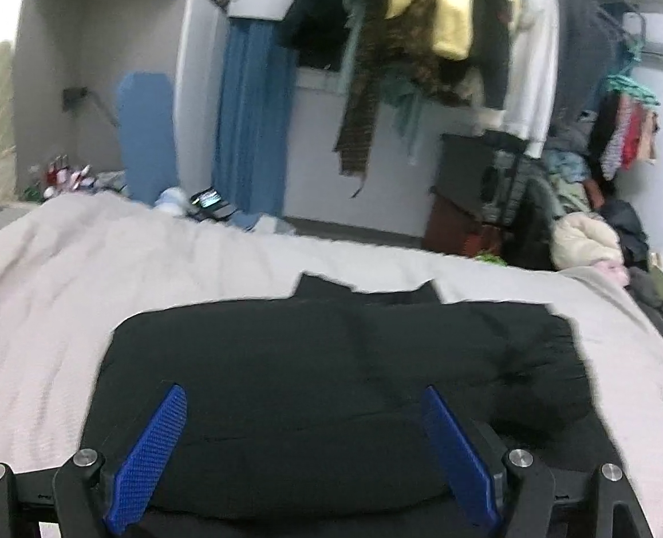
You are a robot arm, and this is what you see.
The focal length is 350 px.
Hey, which is nearer the camera, the spot at (315, 213) or the spot at (339, 380)? Answer in JSON.
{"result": "spot at (339, 380)"}
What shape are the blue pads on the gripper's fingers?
They are long and narrow with rounded tips.
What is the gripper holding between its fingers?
Nothing that can be seen
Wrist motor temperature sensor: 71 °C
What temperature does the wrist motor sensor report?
71 °C
depth from camera for the spot at (141, 79)
(Unit: centimetres) Answer in JSON.
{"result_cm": 77.7}
Is the spot at (226, 22) located more distant from the camera compared to the light grey cover at (24, 317)? Answer in JSON.
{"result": true}
What's the depth to the spot at (269, 110)? (Unit: centimetres) Answer in JSON.
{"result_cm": 185.1}
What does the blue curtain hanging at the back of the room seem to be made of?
It seems to be made of fabric.
